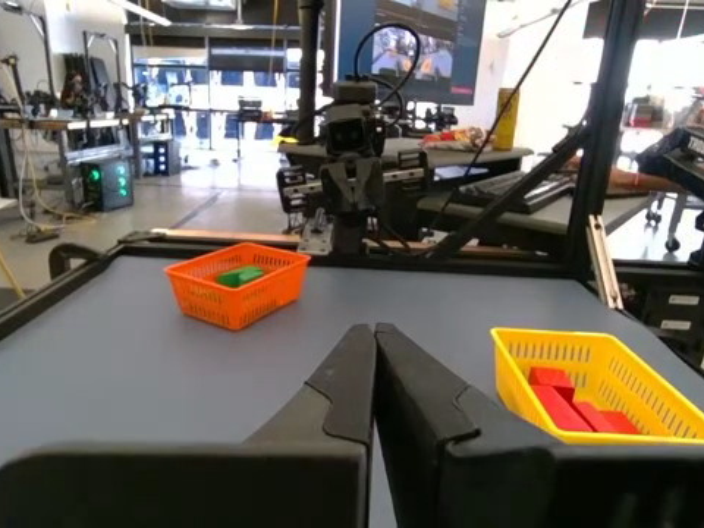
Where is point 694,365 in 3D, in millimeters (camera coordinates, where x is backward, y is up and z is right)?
(-512, -107, 359)

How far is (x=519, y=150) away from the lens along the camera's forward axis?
1289mm

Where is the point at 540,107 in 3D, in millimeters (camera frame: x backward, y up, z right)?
(-3297, 1062, 1276)

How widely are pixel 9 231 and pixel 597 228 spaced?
171.42 inches

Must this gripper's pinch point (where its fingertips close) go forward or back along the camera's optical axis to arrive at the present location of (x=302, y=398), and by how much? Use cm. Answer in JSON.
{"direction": "back", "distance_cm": 4.0}

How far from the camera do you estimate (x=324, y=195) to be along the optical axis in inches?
23.35

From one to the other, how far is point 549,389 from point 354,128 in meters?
0.351

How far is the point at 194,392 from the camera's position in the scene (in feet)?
1.353

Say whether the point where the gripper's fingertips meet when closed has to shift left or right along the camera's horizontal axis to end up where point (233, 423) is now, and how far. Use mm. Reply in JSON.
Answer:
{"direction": "left", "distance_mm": 100}

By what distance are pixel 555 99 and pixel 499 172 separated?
2457mm

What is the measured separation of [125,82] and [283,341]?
4.784 meters

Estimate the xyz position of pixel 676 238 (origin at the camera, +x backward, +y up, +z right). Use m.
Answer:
(-3.465, 0.181, 2.296)

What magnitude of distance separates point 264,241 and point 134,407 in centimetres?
47.0

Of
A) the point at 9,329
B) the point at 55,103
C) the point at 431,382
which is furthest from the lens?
the point at 55,103

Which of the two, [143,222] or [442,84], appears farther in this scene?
[143,222]

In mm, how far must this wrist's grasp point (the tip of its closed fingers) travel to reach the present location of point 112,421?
339

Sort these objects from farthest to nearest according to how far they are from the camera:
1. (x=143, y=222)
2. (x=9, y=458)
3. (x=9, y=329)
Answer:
(x=143, y=222) → (x=9, y=329) → (x=9, y=458)

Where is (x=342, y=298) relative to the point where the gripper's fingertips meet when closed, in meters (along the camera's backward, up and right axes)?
(-0.524, -0.026, -0.018)

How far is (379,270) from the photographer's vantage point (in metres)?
0.754

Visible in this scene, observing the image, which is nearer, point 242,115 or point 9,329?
point 9,329

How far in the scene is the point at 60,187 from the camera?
4.345 metres

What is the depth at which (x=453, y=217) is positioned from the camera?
3.055ft

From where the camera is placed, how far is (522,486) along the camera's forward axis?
0.039 m

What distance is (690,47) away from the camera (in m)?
3.780

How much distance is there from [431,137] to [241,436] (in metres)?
0.991

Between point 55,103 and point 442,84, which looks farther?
point 55,103

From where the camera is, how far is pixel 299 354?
490 millimetres
